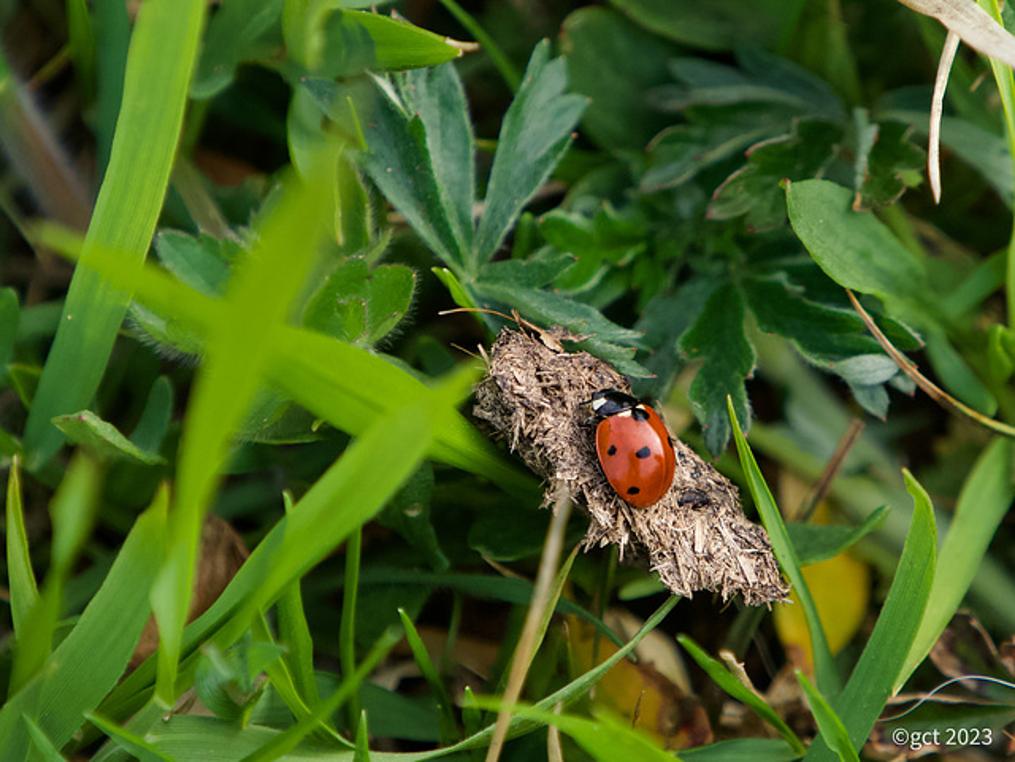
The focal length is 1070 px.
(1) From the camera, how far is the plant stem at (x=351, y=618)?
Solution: 6.8cm
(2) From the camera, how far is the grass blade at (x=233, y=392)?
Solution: 4.7cm
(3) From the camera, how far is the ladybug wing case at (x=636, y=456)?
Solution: 6.4cm
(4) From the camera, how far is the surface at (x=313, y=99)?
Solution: 7.1cm
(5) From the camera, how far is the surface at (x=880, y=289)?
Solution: 7.8cm
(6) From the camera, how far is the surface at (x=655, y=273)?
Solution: 8.1cm
